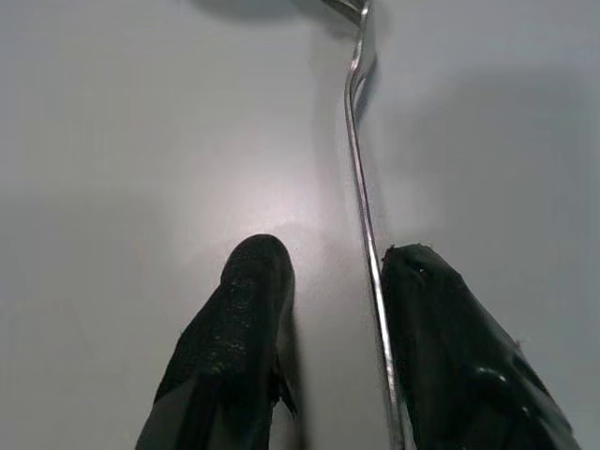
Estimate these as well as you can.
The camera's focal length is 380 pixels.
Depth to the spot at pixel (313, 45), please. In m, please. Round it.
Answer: 0.13 m
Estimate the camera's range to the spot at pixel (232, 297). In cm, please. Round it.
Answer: 7 cm
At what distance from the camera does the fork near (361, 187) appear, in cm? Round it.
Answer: 11 cm
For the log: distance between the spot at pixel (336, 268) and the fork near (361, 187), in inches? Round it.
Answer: 1 in
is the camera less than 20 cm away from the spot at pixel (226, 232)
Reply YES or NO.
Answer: YES
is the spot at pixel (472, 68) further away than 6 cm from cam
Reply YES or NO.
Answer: YES
